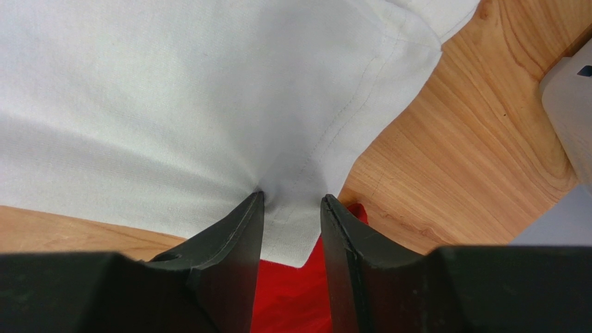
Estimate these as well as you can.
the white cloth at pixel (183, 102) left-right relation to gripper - left
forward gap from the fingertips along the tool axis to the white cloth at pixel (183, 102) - 0.01 meters
